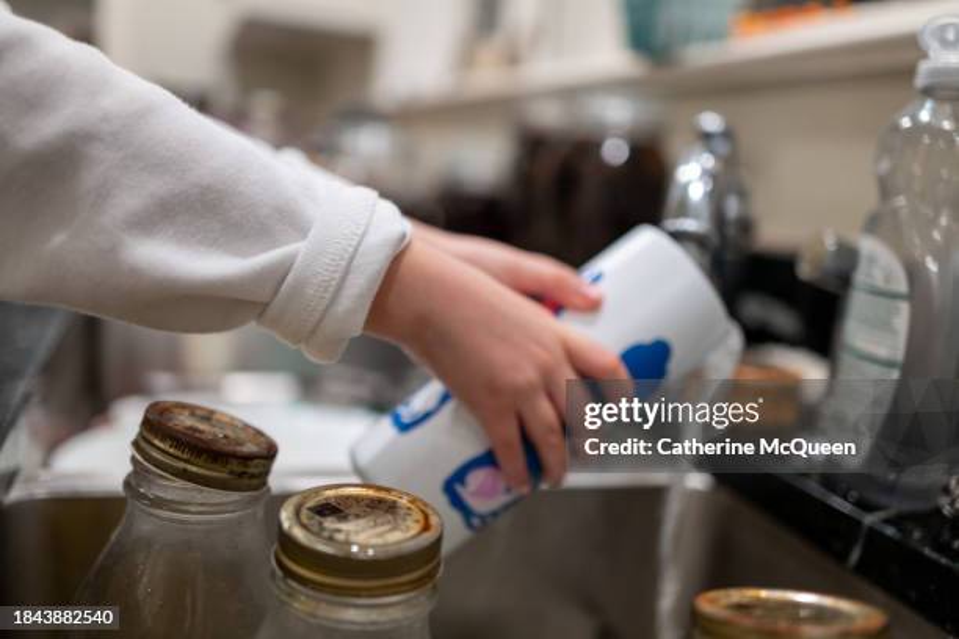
Operator: The gold metal jar lid at column 359, row 541 — how long is it?
Robot: 5.8 cm.
Operator: Which object, the kitchen faucet or the gold metal jar lid at column 359, row 541, has more distance to the camera?
Robot: The kitchen faucet.
